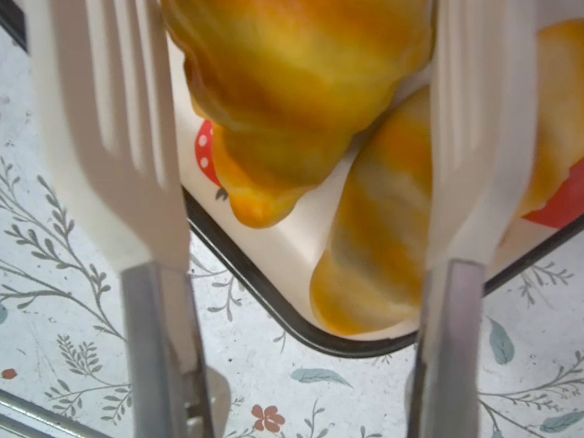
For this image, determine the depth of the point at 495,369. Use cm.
17.6

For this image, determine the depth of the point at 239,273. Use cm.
15.2

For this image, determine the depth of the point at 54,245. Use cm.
17.4

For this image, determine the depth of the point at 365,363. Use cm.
18.0

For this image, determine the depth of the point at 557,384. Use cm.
17.5

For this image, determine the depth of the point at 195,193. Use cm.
15.0

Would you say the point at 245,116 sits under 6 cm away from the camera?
No

